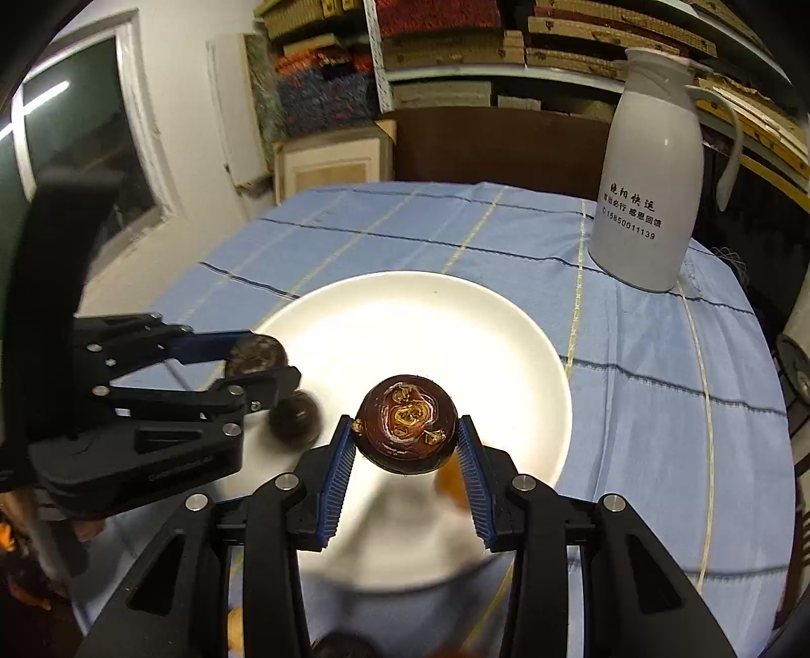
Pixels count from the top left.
1. With a barrier placed midway between the dark chestnut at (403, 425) and the white thermos jug, which side of it in the image, left or right, would the arm reach to grab the dark chestnut?
left
2. If you guide a person facing the camera toward the white thermos jug by clock directions, with 12 straight ahead, is it closer to 3 o'clock or 9 o'clock?
9 o'clock
3. With focus locked on the dark chestnut, does the white thermos jug sit behind the focus or in front of the focus?
behind the focus
